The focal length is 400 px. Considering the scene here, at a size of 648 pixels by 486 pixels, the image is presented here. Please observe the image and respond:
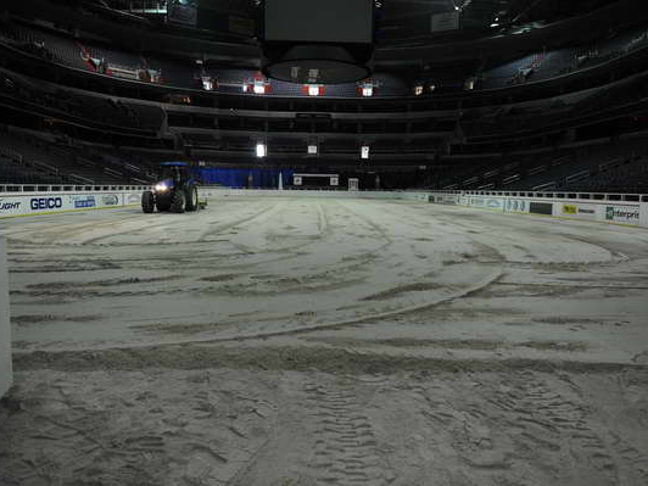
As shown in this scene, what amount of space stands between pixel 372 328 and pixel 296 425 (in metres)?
1.85

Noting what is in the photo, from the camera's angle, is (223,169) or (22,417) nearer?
(22,417)

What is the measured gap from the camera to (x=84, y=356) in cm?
336

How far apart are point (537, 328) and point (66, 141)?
47.2m

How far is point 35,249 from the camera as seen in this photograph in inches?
344

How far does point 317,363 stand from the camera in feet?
10.6

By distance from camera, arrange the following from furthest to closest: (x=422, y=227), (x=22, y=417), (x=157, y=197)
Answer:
1. (x=157, y=197)
2. (x=422, y=227)
3. (x=22, y=417)

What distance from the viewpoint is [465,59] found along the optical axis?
2004 inches

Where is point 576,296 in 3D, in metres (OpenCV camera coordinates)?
(3.38, 0.72, 5.32)

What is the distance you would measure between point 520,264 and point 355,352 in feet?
17.4

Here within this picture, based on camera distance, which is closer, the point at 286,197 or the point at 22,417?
the point at 22,417

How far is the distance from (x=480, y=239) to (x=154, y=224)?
1028 centimetres

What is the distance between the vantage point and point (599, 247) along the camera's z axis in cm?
970

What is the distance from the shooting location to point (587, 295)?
538 cm

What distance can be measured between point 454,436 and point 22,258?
8301 millimetres

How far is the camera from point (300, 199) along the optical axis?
44.8 m

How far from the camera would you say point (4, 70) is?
36.6 metres

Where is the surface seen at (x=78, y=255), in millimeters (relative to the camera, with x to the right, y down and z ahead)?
(-4866, 243, 8094)

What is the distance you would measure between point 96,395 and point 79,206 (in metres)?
22.3

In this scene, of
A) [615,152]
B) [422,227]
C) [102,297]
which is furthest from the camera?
[615,152]

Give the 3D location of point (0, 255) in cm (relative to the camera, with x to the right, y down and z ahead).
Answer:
(-211, 8, 268)

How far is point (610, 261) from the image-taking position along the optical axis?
7924 millimetres
